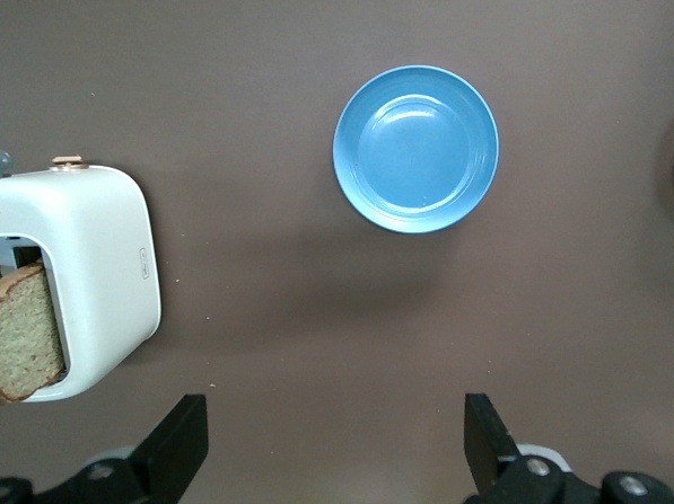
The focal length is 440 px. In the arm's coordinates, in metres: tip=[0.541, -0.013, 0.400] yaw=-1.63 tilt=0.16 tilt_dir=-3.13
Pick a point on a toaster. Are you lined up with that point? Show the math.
Toaster: at (76, 215)
Going straight down, the gripper lands at: (352, 207)
Offset right in the picture ≈ -0.261 m
Offset up in the picture ≈ 0.025 m
Picture right, in the arm's axes = (cos(yaw), sin(yaw)) = (cos(-1.63), sin(-1.63)) = (-0.059, -0.998)
Picture up, in the arm's axes = (-sin(yaw), cos(yaw)) = (0.998, -0.059)
Move = offset right × picture right + offset up × picture up = -0.261 × (-0.059, -0.998) + 0.025 × (0.998, -0.059) = (0.040, 0.259) m
Target = tip + move = (0.541, -0.013) + (0.040, 0.259) = (0.581, 0.246) m
Distance to move = √(0.040² + 0.259²) = 0.262 m
Lined up (within 0.02 m)? 0.262 ≥ 0.02, so no
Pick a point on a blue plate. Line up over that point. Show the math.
Blue plate: at (418, 138)
Going straight down, the gripper lands at: (352, 207)
Offset right in the picture ≈ 0.083 m
Offset up in the picture ≈ 0.085 m
Picture right, in the arm's axes = (cos(yaw), sin(yaw)) = (cos(-1.63), sin(-1.63)) = (-0.059, -0.998)
Picture up, in the arm's axes = (-sin(yaw), cos(yaw)) = (0.998, -0.059)
Move = offset right × picture right + offset up × picture up = 0.083 × (-0.059, -0.998) + 0.085 × (0.998, -0.059) = (0.080, -0.088) m
Target = tip + move = (0.541, -0.013) + (0.080, -0.088) = (0.621, -0.101) m
Distance to move = √(0.080² + (-0.088)²) = 0.119 m
Lined up before moving (within 0.02 m)? 0.119 ≥ 0.02, so no
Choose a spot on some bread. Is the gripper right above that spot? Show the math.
Bread: at (31, 351)
Going straight down, the gripper lands at: (352, 207)
Offset right in the picture ≈ -0.294 m
Offset up in the picture ≈ -0.092 m
Picture right, in the arm's axes = (cos(yaw), sin(yaw)) = (cos(-1.63), sin(-1.63)) = (-0.059, -0.998)
Picture up, in the arm's axes = (-sin(yaw), cos(yaw)) = (0.998, -0.059)
Move = offset right × picture right + offset up × picture up = -0.294 × (-0.059, -0.998) + (-0.092) × (0.998, -0.059) = (-0.074, 0.299) m
Target = tip + move = (0.541, -0.013) + (-0.074, 0.299) = (0.467, 0.286) m
Distance to move = √((-0.074)² + 0.299²) = 0.308 m
Lined up (within 0.02 m)? 0.308 ≥ 0.02, so no
